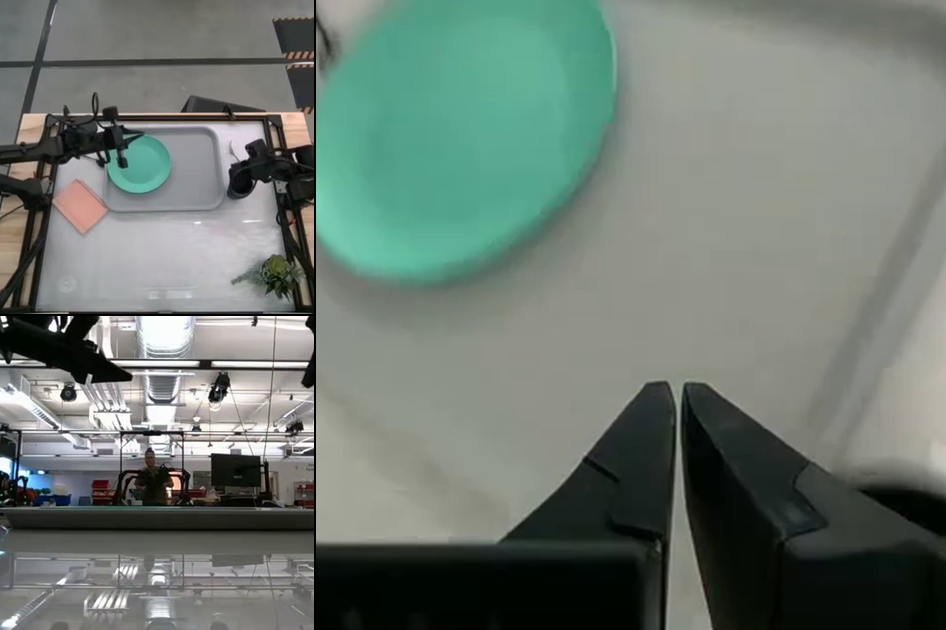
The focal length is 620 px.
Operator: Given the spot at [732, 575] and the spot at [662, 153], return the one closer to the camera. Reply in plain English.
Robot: The spot at [732, 575], by the look of it.
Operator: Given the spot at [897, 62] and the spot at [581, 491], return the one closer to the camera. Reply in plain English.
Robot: The spot at [581, 491], by the look of it.
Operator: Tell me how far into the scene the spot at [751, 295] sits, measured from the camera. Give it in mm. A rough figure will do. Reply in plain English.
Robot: That's 318 millimeters.
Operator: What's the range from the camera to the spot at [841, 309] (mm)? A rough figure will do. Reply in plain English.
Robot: 298 millimeters from the camera.
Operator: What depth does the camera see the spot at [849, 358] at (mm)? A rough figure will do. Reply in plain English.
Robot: Looks like 290 millimeters.
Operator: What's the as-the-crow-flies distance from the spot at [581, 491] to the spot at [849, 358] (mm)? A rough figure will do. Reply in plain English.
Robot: Just about 246 millimeters.
